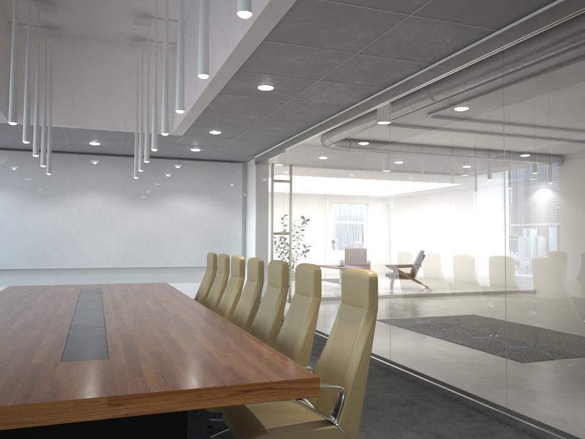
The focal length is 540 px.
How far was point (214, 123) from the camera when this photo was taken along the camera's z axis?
884 centimetres

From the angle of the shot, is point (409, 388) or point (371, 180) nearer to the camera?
point (409, 388)

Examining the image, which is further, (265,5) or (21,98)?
(21,98)

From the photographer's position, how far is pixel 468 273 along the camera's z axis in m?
5.26

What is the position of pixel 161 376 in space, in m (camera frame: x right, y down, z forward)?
(-0.68, 0.81, 2.80)

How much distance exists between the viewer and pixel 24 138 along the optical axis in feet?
18.8

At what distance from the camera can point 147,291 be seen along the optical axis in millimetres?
7340

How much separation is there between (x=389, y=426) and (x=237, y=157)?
8.75m

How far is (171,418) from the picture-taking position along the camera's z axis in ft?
8.94

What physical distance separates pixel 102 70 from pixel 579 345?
27.0 ft

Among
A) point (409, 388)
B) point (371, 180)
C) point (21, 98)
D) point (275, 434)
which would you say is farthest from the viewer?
point (21, 98)

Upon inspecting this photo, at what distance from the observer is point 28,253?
11.4 m

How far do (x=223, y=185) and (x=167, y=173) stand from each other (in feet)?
4.38

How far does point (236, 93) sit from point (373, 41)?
2.40 metres

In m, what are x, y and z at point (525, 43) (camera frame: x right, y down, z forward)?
(1.99, -1.51, 4.60)

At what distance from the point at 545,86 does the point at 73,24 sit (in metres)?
7.20

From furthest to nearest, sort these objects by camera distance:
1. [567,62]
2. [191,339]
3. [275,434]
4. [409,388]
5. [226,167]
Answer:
[226,167] → [409,388] → [567,62] → [191,339] → [275,434]

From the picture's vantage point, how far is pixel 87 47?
29.9 ft

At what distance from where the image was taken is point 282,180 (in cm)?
1056

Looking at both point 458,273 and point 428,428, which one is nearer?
point 428,428

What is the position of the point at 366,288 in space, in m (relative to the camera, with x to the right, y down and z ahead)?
(0.50, 0.47, 3.64)

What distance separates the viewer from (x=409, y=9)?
174 inches

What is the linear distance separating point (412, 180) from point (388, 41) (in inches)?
67.5
